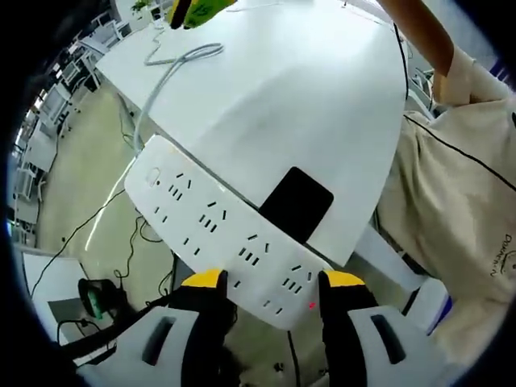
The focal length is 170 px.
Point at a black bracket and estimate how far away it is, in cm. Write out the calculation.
Pixel: (297, 201)
Edge pixels: (275, 188), (320, 221)
Size in pixels = √((320 − 275)² + (221 − 188)²) = 56 px
Physical size ≈ 5.0 cm
Distance from the camera = focal length × physical size / size in pixels = 170 × 5.0 / 56 = 15.2 cm
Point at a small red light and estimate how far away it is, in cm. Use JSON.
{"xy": [310, 305], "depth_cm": 11.5}
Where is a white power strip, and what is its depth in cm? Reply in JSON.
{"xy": [214, 222], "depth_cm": 12.8}
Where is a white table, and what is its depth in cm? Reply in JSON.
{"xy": [307, 97], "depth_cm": 18.5}
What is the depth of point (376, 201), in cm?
15.6
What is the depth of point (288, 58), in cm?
21.1
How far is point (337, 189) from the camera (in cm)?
15.6
